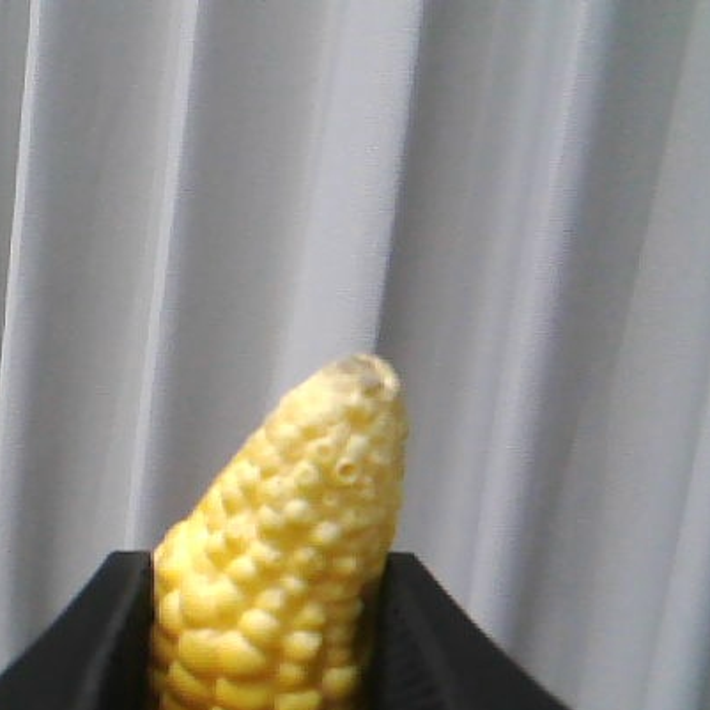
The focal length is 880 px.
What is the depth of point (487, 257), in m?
0.59
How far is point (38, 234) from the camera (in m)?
0.69
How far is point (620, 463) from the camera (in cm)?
58.8
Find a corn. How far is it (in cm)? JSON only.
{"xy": [268, 576], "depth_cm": 9.3}
